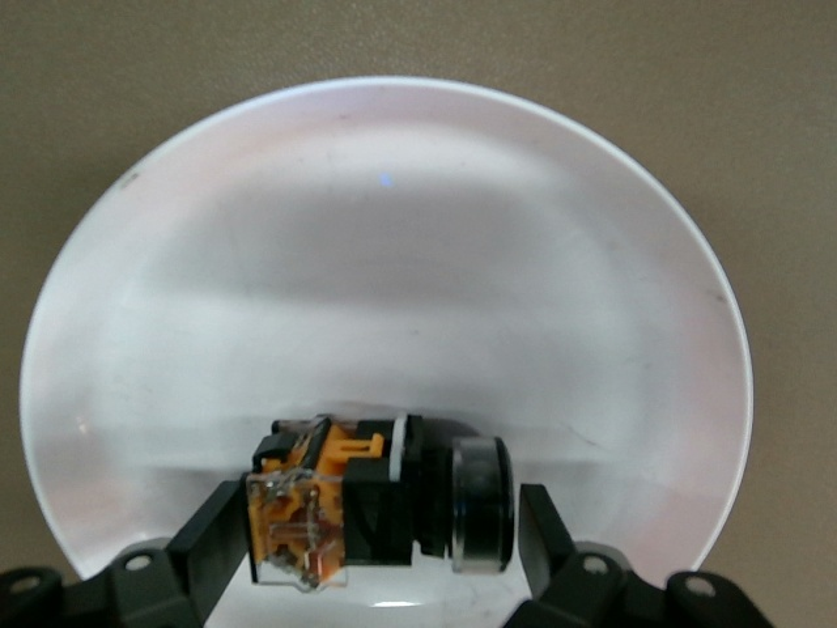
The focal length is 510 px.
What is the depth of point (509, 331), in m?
0.141
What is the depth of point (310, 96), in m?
0.104
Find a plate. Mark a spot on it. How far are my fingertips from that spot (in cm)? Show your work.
Where the fingertips would meet: at (388, 500), depth ≈ 16.4 cm
Plate: at (353, 247), depth ≈ 13.2 cm
Forward = object depth − fingertip depth = 13.2 − 16.4 = -3.2 cm
Right of the fingertips ≈ -0.7 cm
Down from the fingertips ≈ -7.8 cm
Distance = √(forward² + right² + down²) = √((-3.2)² + (-0.7)² + (-7.8)²) = 8.5 cm
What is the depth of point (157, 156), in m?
0.104
